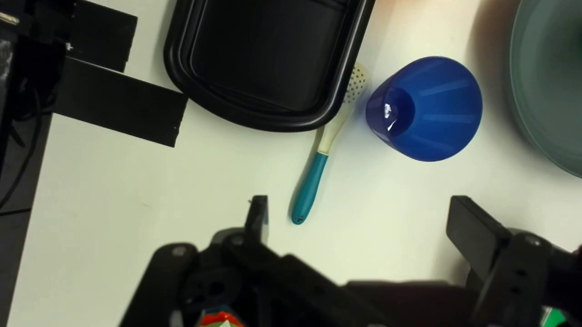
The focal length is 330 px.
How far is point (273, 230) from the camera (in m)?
0.336
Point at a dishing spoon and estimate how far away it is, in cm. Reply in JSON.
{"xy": [311, 185], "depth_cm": 32.2}
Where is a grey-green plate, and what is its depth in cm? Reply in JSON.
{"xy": [552, 81], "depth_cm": 35.0}
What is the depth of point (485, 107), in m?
0.347
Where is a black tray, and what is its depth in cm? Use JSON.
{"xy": [268, 55], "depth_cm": 30.6}
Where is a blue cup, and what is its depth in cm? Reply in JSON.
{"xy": [437, 113], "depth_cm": 30.0}
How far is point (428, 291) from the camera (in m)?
0.093
